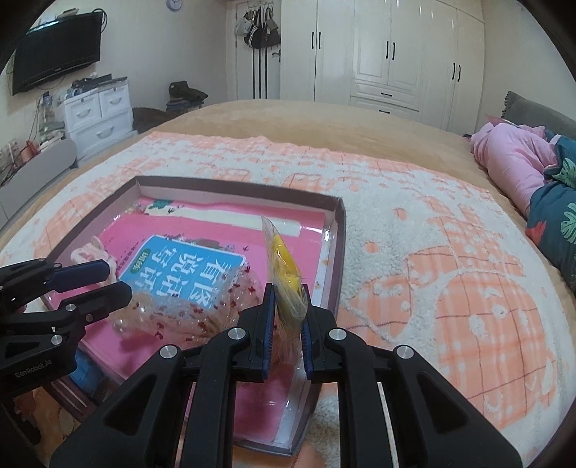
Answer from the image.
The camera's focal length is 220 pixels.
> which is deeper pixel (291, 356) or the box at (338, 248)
Probably the box at (338, 248).
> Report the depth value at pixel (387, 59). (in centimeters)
The camera is 155.9 centimeters from pixel (387, 59).
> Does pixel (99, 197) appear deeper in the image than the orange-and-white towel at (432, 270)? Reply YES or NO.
YES
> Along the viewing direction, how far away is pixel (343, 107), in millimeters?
The depth is 1150 millimeters.
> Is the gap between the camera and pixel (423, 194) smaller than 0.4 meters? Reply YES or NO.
YES
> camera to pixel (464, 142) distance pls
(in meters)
Depth: 0.944 meters.
